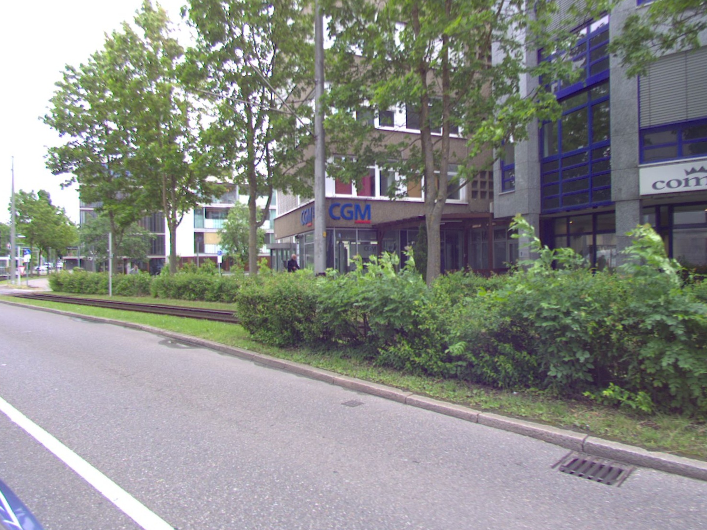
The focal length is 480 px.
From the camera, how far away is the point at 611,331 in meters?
4.53

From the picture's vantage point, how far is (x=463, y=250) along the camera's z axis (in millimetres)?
24283

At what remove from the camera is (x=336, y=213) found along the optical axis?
71.3 feet

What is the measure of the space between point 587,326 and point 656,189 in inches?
390

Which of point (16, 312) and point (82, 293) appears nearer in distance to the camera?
point (16, 312)

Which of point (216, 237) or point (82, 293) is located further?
point (216, 237)

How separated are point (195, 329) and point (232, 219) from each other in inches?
1474

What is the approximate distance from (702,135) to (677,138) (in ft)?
1.85

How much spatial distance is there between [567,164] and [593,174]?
3.76 feet

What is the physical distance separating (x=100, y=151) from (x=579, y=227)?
24850 millimetres

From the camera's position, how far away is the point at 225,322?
13.8m

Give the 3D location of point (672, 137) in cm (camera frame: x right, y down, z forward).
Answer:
(850, -331, 1223)

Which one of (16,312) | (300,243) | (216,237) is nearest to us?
(16,312)

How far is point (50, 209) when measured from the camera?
72.8 meters

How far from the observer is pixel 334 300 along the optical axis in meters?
7.28

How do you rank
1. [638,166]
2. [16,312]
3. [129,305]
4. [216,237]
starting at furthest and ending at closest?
[216,237] → [129,305] → [16,312] → [638,166]

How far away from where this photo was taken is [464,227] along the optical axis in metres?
20.1

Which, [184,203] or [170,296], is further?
[184,203]

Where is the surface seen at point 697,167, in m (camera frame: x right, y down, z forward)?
(8.71, -2.39, 11.61)

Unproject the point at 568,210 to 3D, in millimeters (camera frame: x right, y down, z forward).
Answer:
(7132, -1754, 15443)

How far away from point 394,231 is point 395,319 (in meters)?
14.9

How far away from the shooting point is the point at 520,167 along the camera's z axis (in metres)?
16.8

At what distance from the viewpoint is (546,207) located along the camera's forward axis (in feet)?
53.7
